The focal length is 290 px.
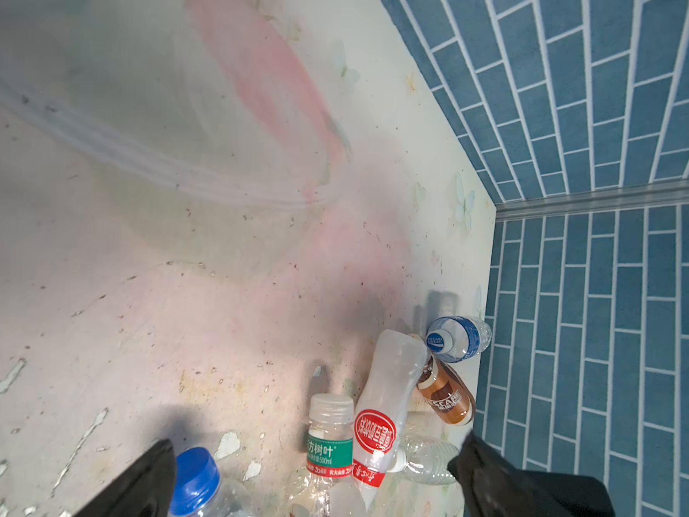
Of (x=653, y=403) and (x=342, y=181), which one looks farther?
(x=653, y=403)

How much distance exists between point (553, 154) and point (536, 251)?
236mm

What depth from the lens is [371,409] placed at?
0.954ft

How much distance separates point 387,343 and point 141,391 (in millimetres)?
232

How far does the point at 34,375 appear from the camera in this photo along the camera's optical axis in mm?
125

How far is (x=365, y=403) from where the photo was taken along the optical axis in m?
0.297

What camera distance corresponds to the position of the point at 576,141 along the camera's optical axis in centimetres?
57.5

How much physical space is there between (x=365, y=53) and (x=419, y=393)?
1.427ft

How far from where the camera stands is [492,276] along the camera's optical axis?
803 mm

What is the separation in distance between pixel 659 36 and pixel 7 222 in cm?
63.5

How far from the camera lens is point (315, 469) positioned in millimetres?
234

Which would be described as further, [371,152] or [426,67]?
[426,67]

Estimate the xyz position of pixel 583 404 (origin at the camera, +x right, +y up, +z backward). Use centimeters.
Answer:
(48.3, -27.9, -62.0)

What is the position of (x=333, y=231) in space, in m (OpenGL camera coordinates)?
(-0.013, 0.024, -0.300)

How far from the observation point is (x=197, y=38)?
19.7 centimetres

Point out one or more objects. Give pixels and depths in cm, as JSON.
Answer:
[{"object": "brown-labelled bottle", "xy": [446, 393], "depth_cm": 40.4}]

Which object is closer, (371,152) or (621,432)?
(371,152)

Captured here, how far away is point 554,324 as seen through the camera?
0.693m
